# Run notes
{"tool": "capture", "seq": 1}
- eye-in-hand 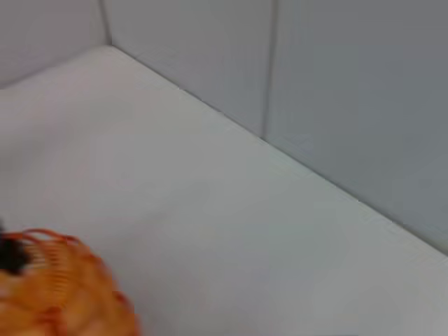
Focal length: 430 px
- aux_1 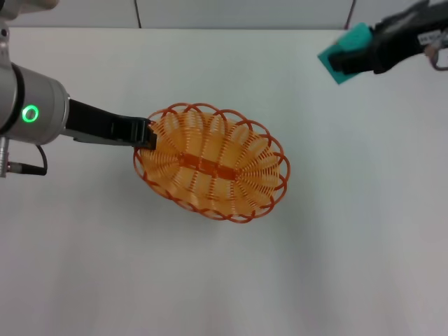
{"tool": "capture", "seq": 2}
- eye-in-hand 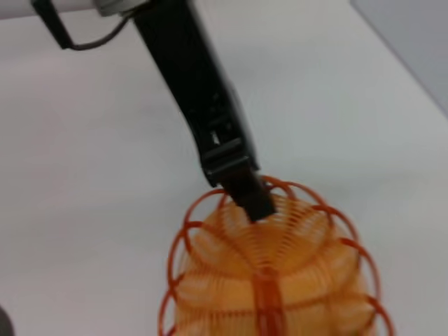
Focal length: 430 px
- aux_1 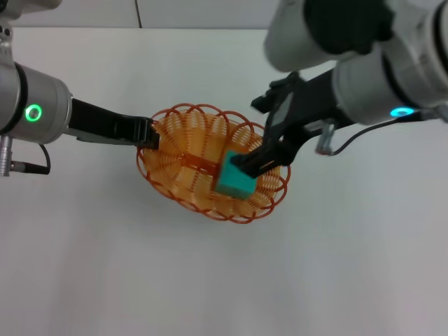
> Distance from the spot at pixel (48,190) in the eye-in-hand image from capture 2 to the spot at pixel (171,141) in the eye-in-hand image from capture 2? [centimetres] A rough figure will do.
Around 13 centimetres
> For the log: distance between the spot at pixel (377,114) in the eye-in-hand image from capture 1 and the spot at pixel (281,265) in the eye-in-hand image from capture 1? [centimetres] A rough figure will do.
Around 20 centimetres
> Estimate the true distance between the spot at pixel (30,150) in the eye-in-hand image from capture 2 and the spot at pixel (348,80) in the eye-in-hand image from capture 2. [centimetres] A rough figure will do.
Around 37 centimetres
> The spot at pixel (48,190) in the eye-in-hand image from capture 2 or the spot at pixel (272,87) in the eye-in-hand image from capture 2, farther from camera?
The spot at pixel (272,87) in the eye-in-hand image from capture 2
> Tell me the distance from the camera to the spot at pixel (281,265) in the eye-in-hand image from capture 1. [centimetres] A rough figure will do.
Around 50 centimetres
